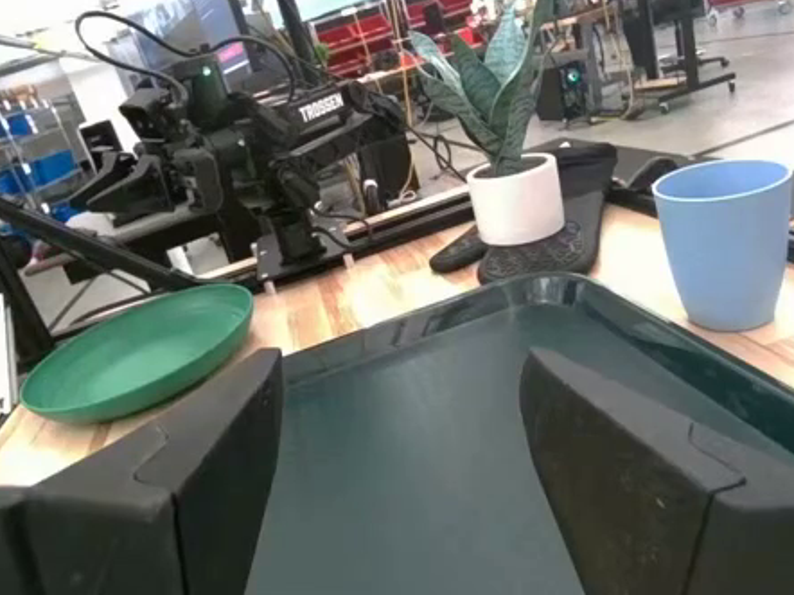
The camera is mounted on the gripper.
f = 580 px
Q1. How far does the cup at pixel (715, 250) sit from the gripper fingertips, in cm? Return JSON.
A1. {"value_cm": 36.8}

